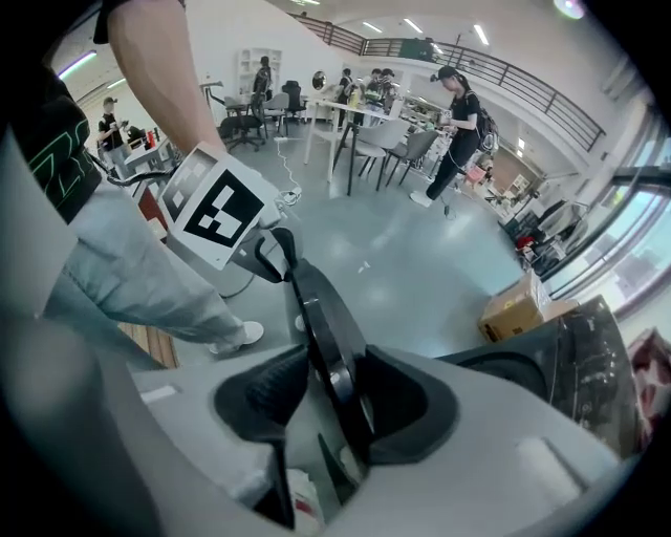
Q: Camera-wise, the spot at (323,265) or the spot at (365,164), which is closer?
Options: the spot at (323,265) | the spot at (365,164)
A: the spot at (323,265)
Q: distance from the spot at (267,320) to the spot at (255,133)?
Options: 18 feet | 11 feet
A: 11 feet
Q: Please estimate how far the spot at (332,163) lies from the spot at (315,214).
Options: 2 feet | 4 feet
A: 2 feet
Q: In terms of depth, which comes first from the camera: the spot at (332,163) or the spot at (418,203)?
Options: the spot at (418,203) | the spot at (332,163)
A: the spot at (332,163)
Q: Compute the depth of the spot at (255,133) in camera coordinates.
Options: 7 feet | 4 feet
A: 7 feet
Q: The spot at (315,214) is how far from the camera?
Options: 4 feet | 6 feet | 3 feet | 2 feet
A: 4 feet
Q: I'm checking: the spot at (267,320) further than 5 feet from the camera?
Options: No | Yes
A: No
